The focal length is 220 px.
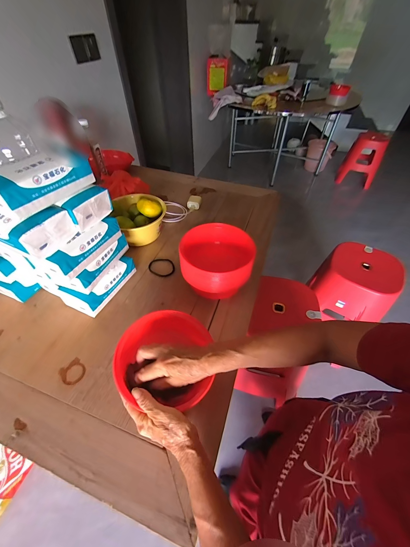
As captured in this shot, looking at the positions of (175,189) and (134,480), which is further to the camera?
(175,189)

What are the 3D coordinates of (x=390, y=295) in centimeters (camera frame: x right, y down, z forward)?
(70.6, 8.2, 85.4)

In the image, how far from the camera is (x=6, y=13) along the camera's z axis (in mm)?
919

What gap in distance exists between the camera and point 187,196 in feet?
2.912

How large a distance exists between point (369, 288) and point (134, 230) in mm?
906

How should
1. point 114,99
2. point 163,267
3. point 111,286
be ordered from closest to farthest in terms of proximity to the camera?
point 111,286 < point 163,267 < point 114,99

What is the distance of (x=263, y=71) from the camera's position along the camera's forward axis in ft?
7.102

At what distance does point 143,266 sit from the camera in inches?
24.26

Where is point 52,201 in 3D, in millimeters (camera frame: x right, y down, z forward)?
(-264, -124, 389)

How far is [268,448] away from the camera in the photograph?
361 millimetres

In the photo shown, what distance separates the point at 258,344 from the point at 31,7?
157.4 cm

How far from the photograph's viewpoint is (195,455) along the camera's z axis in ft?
0.964

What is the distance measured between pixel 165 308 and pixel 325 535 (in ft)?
1.371

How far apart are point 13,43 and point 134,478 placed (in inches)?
64.43

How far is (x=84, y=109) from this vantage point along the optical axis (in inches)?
50.14

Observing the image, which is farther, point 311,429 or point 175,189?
point 175,189

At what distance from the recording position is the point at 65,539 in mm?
862

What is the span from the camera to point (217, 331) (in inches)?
20.11

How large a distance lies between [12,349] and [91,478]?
0.986 ft

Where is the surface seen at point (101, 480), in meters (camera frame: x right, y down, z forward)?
(-0.151, 0.302, 0.327)

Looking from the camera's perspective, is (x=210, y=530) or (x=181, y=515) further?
(x=181, y=515)

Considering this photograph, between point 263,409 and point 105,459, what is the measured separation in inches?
37.78

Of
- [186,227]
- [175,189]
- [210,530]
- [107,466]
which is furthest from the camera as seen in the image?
[175,189]
